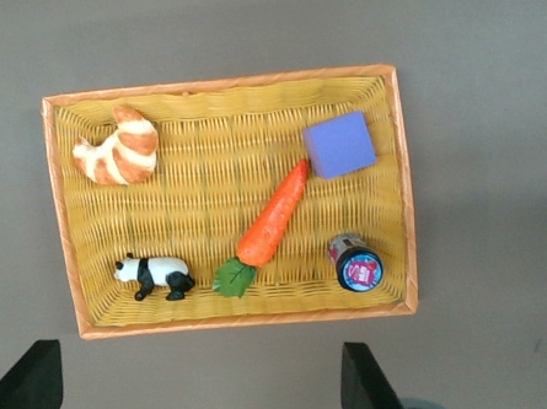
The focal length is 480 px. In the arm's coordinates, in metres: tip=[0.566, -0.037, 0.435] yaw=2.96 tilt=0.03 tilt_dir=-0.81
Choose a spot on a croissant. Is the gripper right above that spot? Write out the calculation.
Croissant: pixel (124, 160)
Going straight down, the gripper lands at: (233, 216)
Offset right in the image: about -0.122 m
Offset up in the image: about 0.073 m
Image right, in the arm's axes = (cos(yaw), sin(yaw)) = (cos(2.96), sin(2.96)) = (-0.984, 0.181)
Image up, in the arm's axes = (-sin(yaw), cos(yaw)) = (-0.181, -0.984)
Move = offset right * image right + offset up * image up = -0.122 * (-0.984, 0.181) + 0.073 * (-0.181, -0.984) = (0.107, -0.094) m
Goal = tip + move = (0.566, -0.037) + (0.107, -0.094) = (0.673, -0.131) m
Distance to move = sqrt(0.107^2 + (-0.094)^2) = 0.142 m
Lined up (within 0.02 m)? 0.142 >= 0.02, so no
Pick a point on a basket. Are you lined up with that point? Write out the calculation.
Basket: pixel (231, 139)
Going straight down, the gripper lands at: (233, 216)
Offset right in the image: about 0.000 m
Offset up in the image: about 0.097 m
Image right, in the arm's axes = (cos(yaw), sin(yaw)) = (cos(2.96), sin(2.96)) = (-0.984, 0.181)
Image up, in the arm's axes = (-sin(yaw), cos(yaw)) = (-0.181, -0.984)
Move = offset right * image right + offset up * image up = 0.000 * (-0.984, 0.181) + 0.097 * (-0.181, -0.984) = (-0.018, -0.095) m
Goal = tip + move = (0.566, -0.037) + (-0.018, -0.095) = (0.548, -0.132) m
Distance to move = sqrt((-0.018)^2 + (-0.095)^2) = 0.097 m
Lined up (within 0.02 m)? 0.097 >= 0.02, so no
